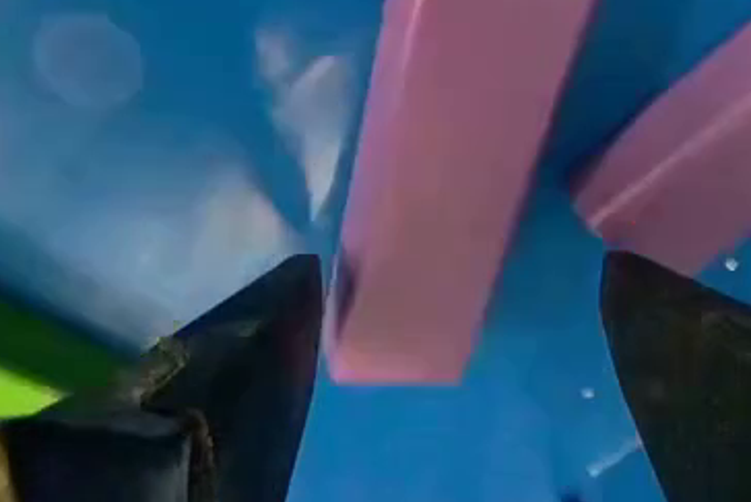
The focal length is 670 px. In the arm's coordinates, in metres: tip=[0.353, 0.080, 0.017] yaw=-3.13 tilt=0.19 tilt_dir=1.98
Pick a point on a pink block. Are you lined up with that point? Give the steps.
Pink block: at (454, 145)
Going straight down, the gripper lands at: (469, 278)
Error right in the picture: about -0.003 m
Error up in the picture: about 0.025 m
Picture right, in the arm's axes = (cos(yaw), sin(yaw)) = (cos(-3.13), sin(-3.13)) = (-1.000, -0.012)
Picture up, in the arm's axes = (-sin(yaw), cos(yaw)) = (0.012, -1.000)
Move = error right * picture right + error up * picture up = -0.003 * (-1.000, -0.012) + 0.025 * (0.012, -1.000) = (0.003, -0.025) m
Goal = tip + move = (0.353, 0.080) + (0.003, -0.025) = (0.356, 0.055) m
Distance to move = sqrt(0.003^2 + (-0.025)^2) = 0.025 m
Lined up (within 0.02 m)? 0.025 >= 0.02, so no
